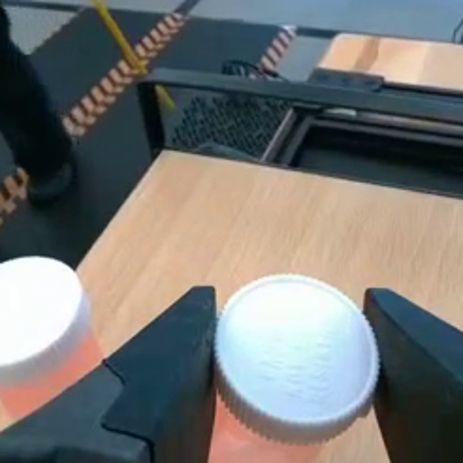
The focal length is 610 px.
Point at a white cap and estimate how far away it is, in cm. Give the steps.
Position in the image: (296, 351)
Endpoints: (296, 275), (296, 443)
Span in the image = 443 - 275 = 168 px
Physical span ≈ 2.8 cm
Depth = focal length * physical span / span in the image = 610 * 2.8 / 168 = 10.2 cm
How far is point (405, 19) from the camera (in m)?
2.32
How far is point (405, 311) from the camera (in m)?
0.09
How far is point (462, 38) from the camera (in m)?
2.17
